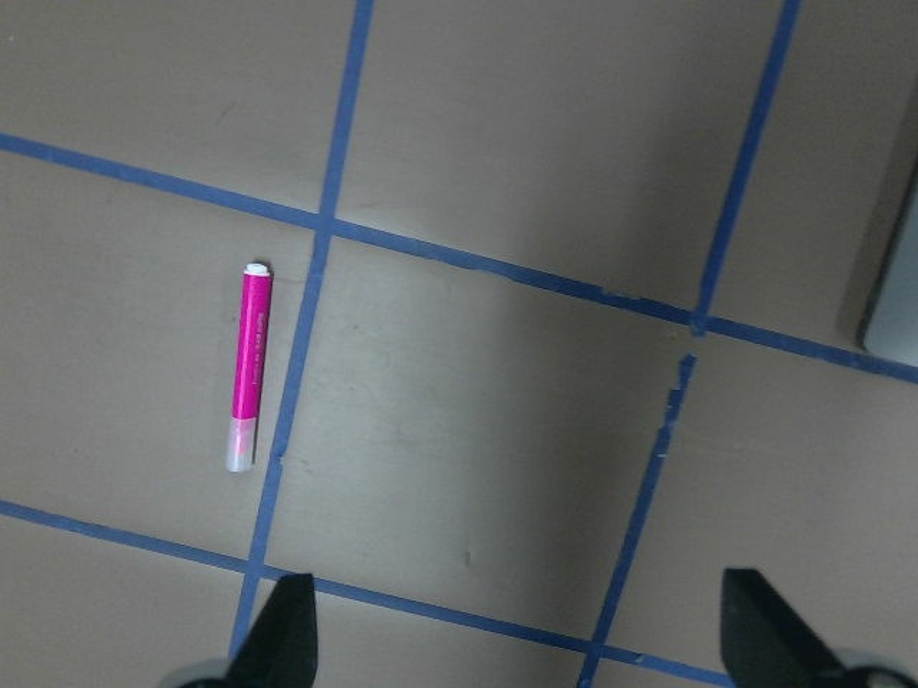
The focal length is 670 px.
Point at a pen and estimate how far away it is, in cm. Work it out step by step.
Position in the image: (256, 278)
Opposite edges: (239, 470), (259, 264)
Size in pixels = sqrt((259 - 239)^2 + (470 - 264)^2) = 207 px
Actual size: about 13.1 cm
Distance = focal length * actual size / size in pixels = 670 * 13.1 / 207 = 42.4 cm
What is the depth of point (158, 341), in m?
0.415
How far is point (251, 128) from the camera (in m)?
0.387
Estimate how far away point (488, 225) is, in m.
0.401
